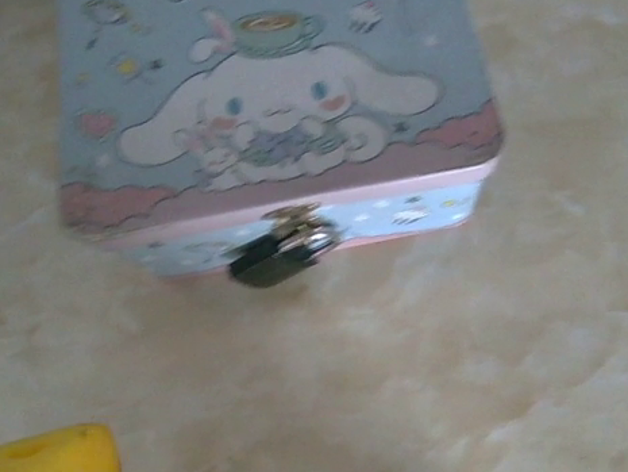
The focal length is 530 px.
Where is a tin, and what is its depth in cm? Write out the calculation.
Location: (269, 96)
Opposite edges: (59, 139), (484, 60)
Size in pixels = √((484 − 59)² + (139 − 60)²) = 432 px
Physical size ≈ 17.4 cm
Distance = focal length × physical size ÷ size in pixels = 530 × 17.4 ÷ 432 = 21.3 cm
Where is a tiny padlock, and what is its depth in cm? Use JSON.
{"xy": [274, 257], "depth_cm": 23.3}
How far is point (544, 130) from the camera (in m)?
0.286
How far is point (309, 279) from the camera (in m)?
0.267
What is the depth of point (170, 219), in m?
0.199
